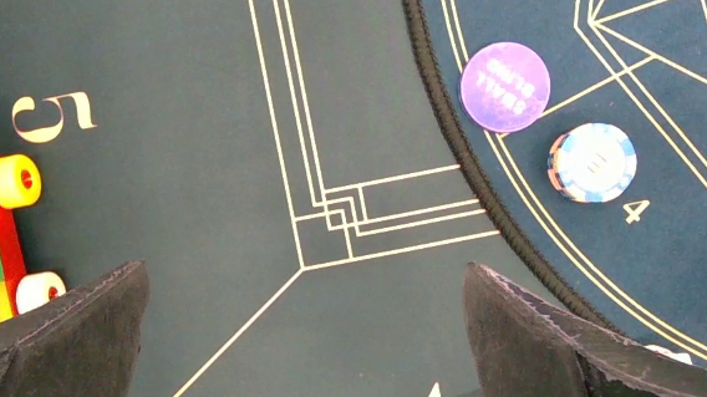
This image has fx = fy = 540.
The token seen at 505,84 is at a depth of 282 mm.
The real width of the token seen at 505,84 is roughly 47 mm.
